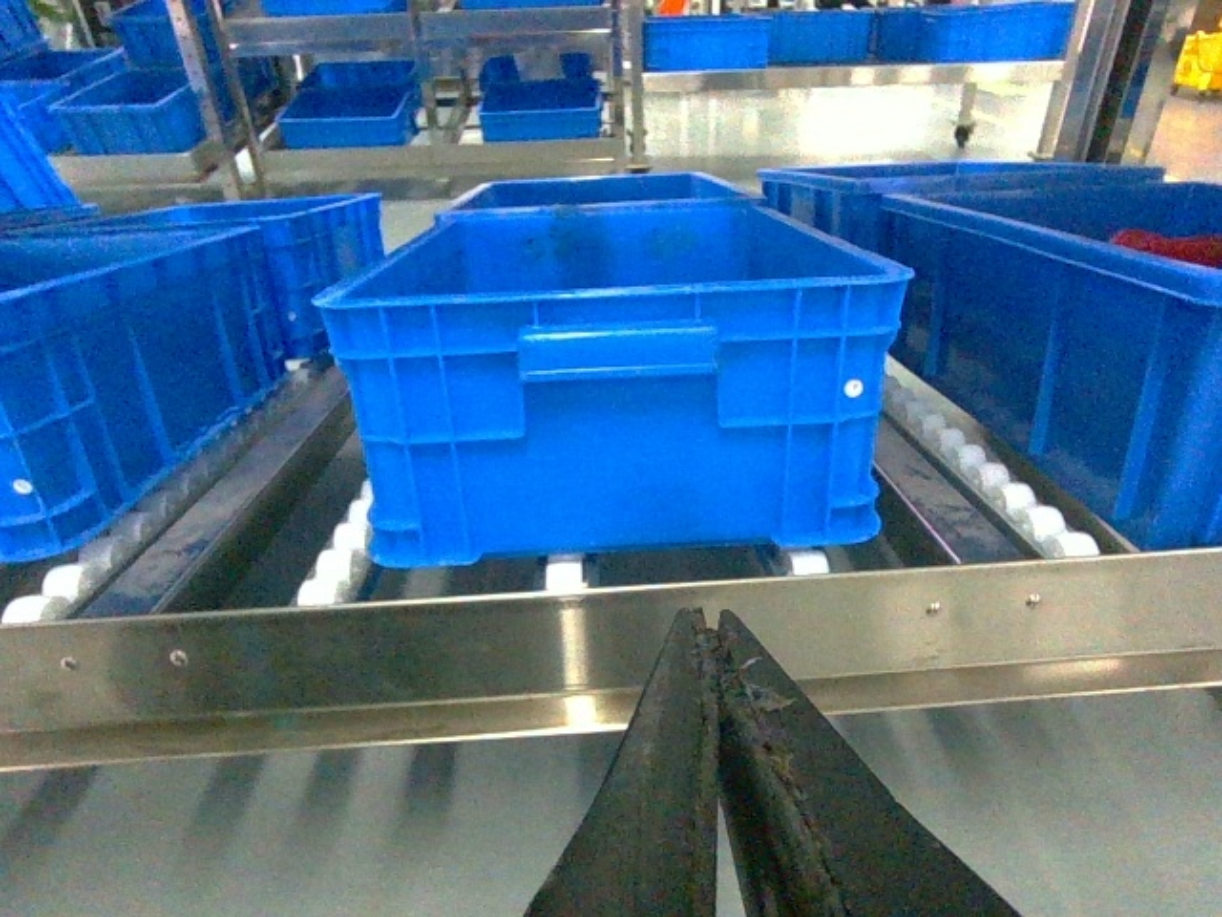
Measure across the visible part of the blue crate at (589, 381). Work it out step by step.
Actual size ≈ 29.1 cm
Edge pixels: (353, 394), (883, 365)
Size in the image = √((883 - 353)² + (394 - 365)²) = 531 px
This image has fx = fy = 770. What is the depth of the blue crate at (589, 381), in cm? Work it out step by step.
Distance = focal length · actual size / size in the image = 770 · 29.1 / 531 = 42.2 cm
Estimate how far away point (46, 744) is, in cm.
42.0
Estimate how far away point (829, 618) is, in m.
0.414
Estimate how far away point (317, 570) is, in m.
0.491
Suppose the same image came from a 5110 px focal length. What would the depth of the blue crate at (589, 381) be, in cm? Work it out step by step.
Distance = focal length · actual size / size in the image = 5110 · 29.1 / 531 = 280.0 cm
